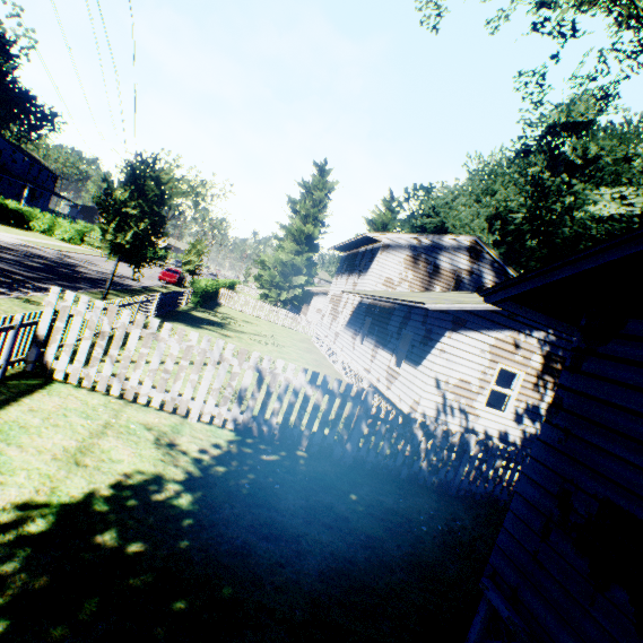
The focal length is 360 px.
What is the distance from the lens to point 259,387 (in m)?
8.30

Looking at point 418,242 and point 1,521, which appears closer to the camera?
point 1,521

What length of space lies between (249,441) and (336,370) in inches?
539

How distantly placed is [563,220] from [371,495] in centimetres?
2690

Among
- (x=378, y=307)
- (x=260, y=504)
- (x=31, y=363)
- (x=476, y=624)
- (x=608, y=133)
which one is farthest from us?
(x=608, y=133)

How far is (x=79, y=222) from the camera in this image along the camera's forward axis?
7386 centimetres

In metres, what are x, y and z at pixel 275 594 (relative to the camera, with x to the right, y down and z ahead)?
(-0.57, 3.30, 4.48)

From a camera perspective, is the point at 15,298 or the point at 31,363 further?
the point at 15,298

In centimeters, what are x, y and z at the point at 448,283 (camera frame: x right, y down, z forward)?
(766, -237, 2213)

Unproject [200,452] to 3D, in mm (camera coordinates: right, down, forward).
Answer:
(-2340, 2519, 7003)

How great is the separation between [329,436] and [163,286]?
2690cm

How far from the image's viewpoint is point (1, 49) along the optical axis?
62037mm

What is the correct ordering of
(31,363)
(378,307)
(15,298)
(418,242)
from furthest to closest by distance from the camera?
1. (418,242)
2. (378,307)
3. (15,298)
4. (31,363)

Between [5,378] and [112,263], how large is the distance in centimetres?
3251

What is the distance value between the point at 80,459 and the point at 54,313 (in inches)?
169

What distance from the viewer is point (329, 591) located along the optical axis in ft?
15.9

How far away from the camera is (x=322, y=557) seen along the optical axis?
214 inches

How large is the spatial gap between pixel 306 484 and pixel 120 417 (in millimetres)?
3949

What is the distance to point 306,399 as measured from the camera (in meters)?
8.53

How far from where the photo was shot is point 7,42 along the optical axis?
206ft

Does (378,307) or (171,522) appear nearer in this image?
(171,522)

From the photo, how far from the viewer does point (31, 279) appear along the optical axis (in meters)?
15.9

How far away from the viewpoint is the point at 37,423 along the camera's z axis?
5.98 meters
